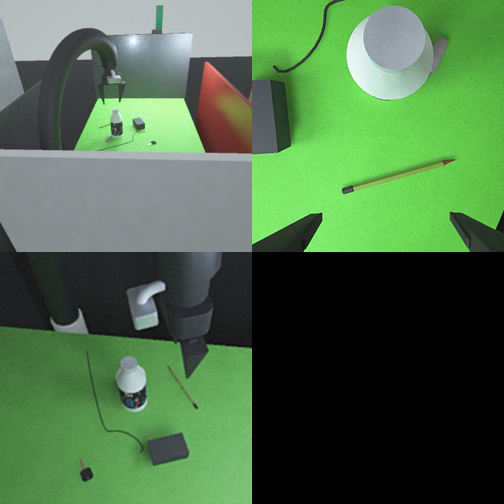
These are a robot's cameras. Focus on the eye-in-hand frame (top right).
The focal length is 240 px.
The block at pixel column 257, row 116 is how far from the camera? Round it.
About 23 cm
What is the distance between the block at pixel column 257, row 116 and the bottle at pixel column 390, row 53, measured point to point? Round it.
About 17 cm
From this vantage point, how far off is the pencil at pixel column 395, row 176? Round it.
About 26 cm
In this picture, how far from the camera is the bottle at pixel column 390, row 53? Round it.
About 11 cm
